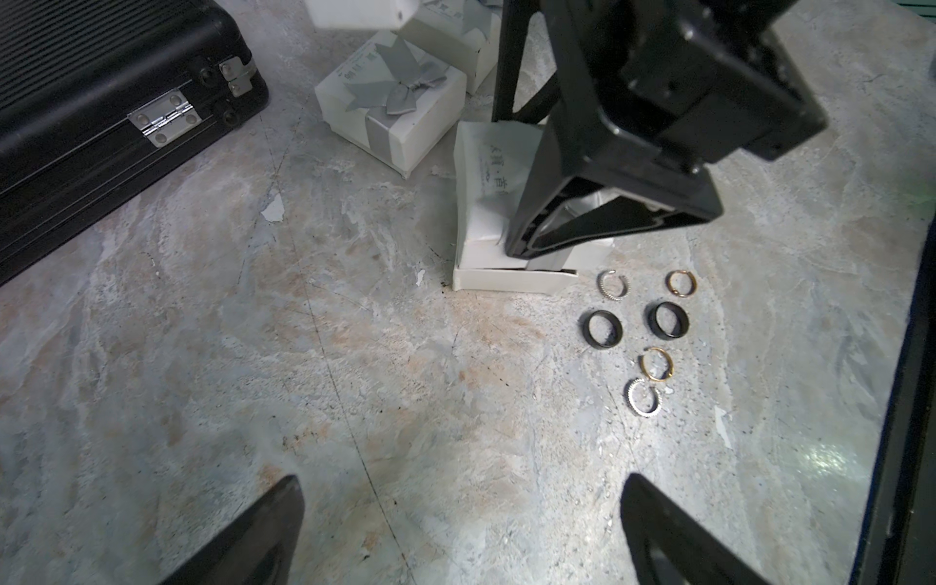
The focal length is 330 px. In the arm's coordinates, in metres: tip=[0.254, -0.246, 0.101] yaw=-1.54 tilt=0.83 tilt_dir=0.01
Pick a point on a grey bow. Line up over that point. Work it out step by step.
Grey bow: at (389, 95)
Going straight down, the gripper lands at: (458, 458)
Offset right in the image ≈ -0.045 m
Offset up in the image ≈ 0.204 m
Image right, in the arm's axes = (cos(yaw), sin(yaw)) = (cos(-1.54), sin(-1.54)) = (0.031, -1.000)
Image up, in the arm's axes = (-sin(yaw), cos(yaw)) = (1.000, 0.031)
Move = offset right * image right + offset up * image up = -0.045 * (0.031, -1.000) + 0.204 * (1.000, 0.031) = (0.203, 0.051) m
New position = tip + move = (0.254, -0.246) + (0.203, 0.051) = (0.457, -0.195) m
Length of the move = sqrt(0.203^2 + 0.051^2) = 0.209 m
Already lined up (within 0.02 m)? 0.209 >= 0.02, so no
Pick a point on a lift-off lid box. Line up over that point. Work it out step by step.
Lift-off lid box: at (506, 280)
Going straight down, the gripper lands at: (458, 458)
Offset right in the image ≈ 0.029 m
Offset up in the image ≈ 0.092 m
Image right, in the arm's axes = (cos(yaw), sin(yaw)) = (cos(-1.54), sin(-1.54)) = (0.031, -1.000)
Image up, in the arm's axes = (-sin(yaw), cos(yaw)) = (1.000, 0.031)
Move = offset right * image right + offset up * image up = 0.029 * (0.031, -1.000) + 0.092 * (1.000, 0.031) = (0.093, -0.026) m
New position = tip + move = (0.254, -0.246) + (0.093, -0.026) = (0.347, -0.272) m
Length of the move = sqrt(0.093^2 + (-0.026)^2) = 0.097 m
Already lined up (within 0.02 m)? 0.097 >= 0.02, so no
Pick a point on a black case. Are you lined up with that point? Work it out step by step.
Black case: at (100, 100)
Going straight down, the gripper lands at: (458, 458)
Offset right in the image ≈ -0.198 m
Offset up in the image ≈ 0.174 m
Image right, in the arm's axes = (cos(yaw), sin(yaw)) = (cos(-1.54), sin(-1.54)) = (0.031, -1.000)
Image up, in the arm's axes = (-sin(yaw), cos(yaw)) = (1.000, 0.031)
Move = offset right * image right + offset up * image up = -0.198 * (0.031, -1.000) + 0.174 * (1.000, 0.031) = (0.168, 0.203) m
New position = tip + move = (0.254, -0.246) + (0.168, 0.203) = (0.422, -0.043) m
Length of the move = sqrt(0.168^2 + 0.203^2) = 0.264 m
Lined up (within 0.02 m)? 0.264 >= 0.02, so no
